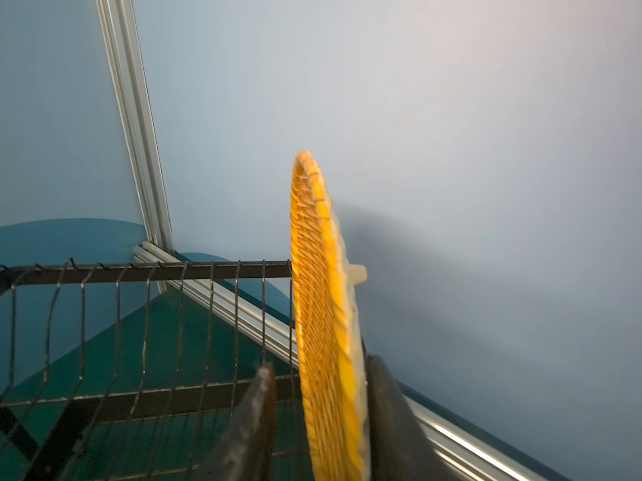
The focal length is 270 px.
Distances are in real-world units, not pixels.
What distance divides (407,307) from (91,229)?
0.505 meters

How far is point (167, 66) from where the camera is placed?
1.211ft

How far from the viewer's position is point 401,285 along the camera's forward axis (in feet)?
1.052

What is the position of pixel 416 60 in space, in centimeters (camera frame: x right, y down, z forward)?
(8.2, -14.4, 22.3)

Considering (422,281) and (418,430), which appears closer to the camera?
(418,430)

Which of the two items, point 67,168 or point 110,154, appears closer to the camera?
point 67,168

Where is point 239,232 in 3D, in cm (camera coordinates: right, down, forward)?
(-13.0, -1.4, 42.8)

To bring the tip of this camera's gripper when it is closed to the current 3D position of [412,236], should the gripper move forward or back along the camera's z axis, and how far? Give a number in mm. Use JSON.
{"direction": "forward", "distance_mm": 192}

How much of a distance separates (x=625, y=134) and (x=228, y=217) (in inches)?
17.15

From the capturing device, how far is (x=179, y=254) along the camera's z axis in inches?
21.53

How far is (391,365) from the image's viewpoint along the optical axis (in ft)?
1.220

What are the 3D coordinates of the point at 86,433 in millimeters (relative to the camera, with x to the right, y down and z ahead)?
(-278, 213, 330)

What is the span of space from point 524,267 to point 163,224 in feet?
1.828

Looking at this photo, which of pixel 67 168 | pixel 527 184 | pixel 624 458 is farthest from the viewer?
pixel 67 168

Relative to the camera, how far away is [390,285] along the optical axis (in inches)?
12.88

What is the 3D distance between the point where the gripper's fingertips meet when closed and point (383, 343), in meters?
0.291

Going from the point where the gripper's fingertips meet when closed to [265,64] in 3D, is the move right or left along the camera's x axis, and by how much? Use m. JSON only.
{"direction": "left", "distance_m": 0.060}

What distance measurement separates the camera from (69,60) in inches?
13.54

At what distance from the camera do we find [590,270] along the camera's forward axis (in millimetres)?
230

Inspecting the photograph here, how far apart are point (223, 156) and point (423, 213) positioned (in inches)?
11.11

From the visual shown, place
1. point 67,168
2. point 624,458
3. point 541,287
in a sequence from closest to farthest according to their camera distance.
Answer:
1. point 541,287
2. point 624,458
3. point 67,168

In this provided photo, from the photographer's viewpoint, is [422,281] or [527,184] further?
[422,281]

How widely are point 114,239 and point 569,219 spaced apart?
62.1 centimetres

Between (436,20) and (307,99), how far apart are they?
13.4 centimetres

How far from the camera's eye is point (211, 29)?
1.013 ft

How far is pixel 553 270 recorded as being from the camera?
0.796ft

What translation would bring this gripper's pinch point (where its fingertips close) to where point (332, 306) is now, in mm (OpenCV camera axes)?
(7, -27, -23)
